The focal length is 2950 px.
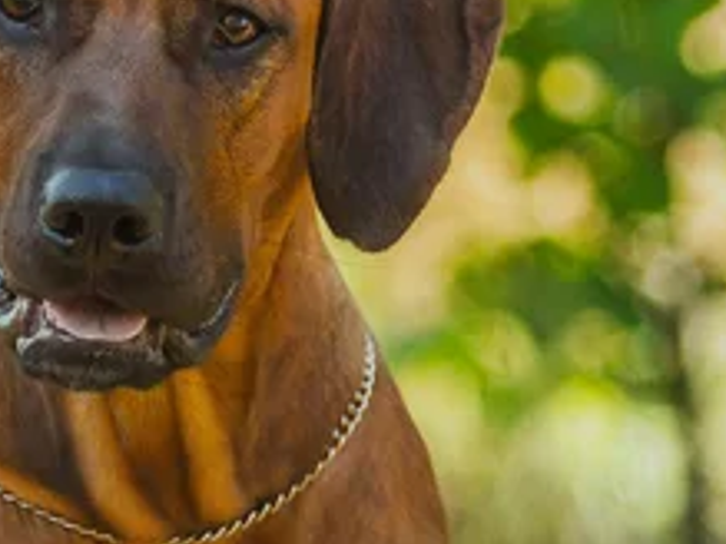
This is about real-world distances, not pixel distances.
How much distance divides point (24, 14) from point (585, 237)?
9.59 ft

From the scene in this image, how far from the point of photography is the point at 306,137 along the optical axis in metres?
3.45

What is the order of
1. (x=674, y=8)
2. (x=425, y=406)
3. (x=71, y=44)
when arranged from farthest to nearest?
(x=425, y=406) → (x=674, y=8) → (x=71, y=44)

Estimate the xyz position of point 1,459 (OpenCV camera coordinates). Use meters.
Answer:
(-0.42, 0.22, 3.38)

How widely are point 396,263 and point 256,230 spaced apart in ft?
15.2

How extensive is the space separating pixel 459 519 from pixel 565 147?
1.15 meters

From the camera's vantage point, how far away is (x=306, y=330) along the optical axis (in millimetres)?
3497

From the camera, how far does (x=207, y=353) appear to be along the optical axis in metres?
3.31

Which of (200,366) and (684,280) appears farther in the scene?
(684,280)

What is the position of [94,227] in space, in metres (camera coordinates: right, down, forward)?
(-0.29, -0.05, 3.14)

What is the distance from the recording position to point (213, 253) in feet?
10.6

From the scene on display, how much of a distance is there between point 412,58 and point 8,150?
52 centimetres

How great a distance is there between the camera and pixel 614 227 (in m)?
6.13

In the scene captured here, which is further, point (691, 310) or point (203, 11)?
point (691, 310)

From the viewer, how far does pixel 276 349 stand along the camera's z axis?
346 centimetres

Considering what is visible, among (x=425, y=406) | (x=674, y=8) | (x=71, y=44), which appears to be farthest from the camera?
(x=425, y=406)

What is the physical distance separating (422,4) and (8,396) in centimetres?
67

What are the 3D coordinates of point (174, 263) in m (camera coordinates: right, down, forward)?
(-0.20, -0.01, 3.18)

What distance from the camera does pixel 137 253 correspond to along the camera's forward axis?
3.16 meters

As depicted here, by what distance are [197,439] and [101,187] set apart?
46 cm

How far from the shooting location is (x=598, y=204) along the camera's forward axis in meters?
6.07

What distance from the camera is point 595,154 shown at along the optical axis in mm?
6019

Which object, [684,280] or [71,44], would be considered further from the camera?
[684,280]
